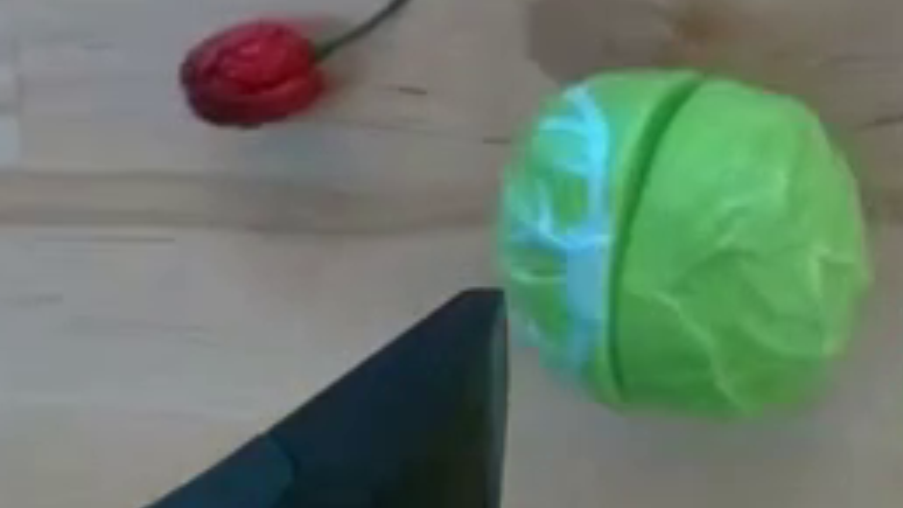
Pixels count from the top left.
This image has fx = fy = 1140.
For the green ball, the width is 5 cm.
